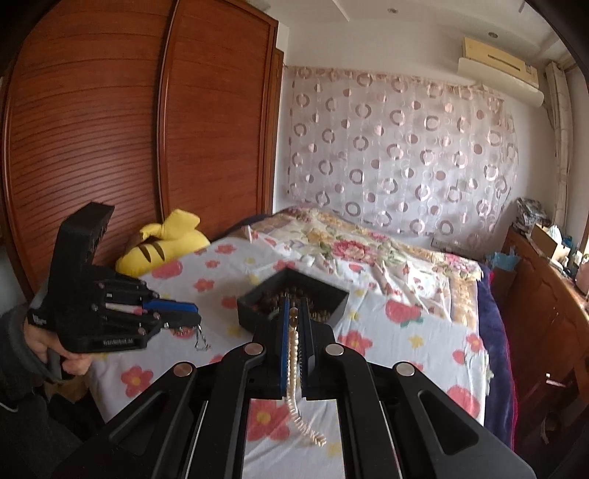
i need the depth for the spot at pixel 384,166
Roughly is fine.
185 cm
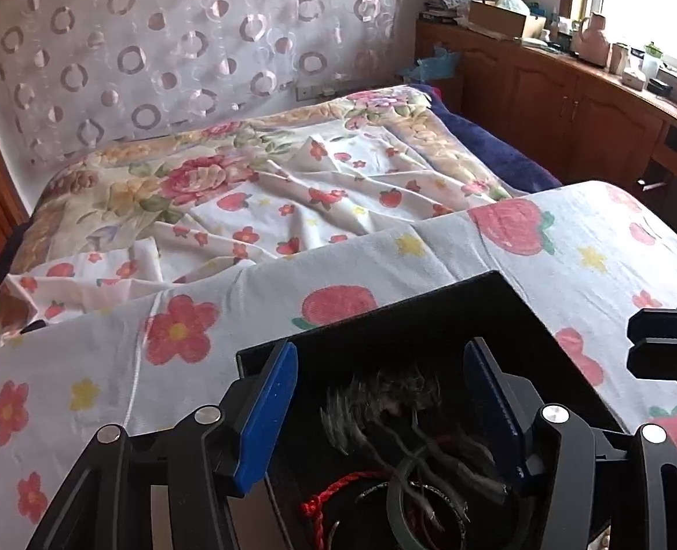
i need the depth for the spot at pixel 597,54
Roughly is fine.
99 cm
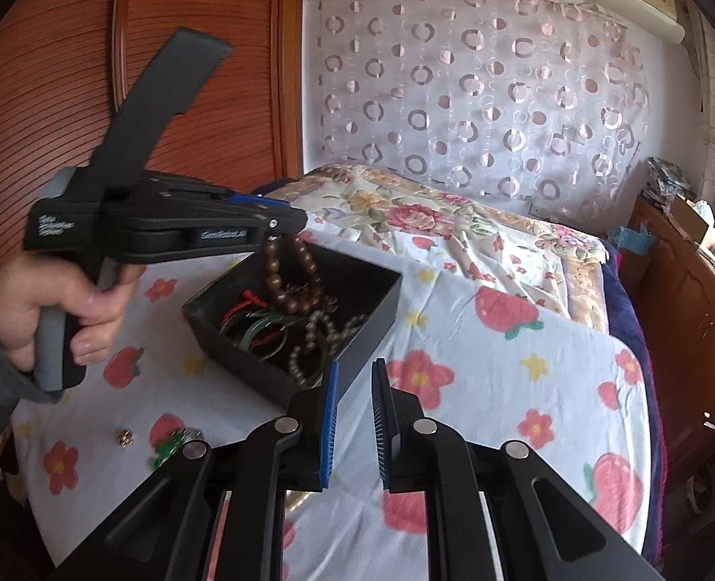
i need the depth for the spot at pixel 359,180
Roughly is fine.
123 cm
